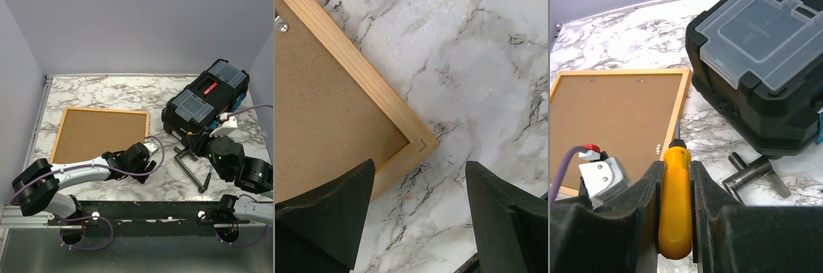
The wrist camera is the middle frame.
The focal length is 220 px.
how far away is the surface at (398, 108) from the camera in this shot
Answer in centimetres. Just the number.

15.7

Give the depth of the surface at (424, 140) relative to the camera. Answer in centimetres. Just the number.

16.2

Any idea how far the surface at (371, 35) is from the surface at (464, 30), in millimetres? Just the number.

68

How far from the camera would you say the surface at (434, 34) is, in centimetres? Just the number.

16.4

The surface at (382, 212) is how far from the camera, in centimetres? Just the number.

19.5

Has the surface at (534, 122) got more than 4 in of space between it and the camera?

yes

